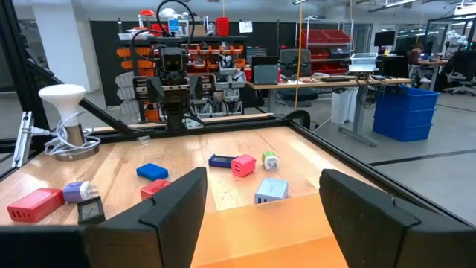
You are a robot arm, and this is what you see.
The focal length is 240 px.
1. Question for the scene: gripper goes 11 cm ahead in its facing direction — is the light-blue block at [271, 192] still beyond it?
Yep.
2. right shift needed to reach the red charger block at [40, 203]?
Nope.
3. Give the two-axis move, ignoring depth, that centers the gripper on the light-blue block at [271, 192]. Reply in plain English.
Adjust 4.0 cm to the right and 16.4 cm down.
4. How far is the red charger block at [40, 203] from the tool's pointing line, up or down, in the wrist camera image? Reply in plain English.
17.3 cm down relative to the gripper axis.
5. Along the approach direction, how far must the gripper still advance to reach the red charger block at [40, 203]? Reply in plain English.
Around 21.3 cm to go.
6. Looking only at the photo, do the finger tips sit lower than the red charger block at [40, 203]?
Nope.
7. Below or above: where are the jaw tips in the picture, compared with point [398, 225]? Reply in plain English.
In the picture, the jaw tips are above point [398, 225].
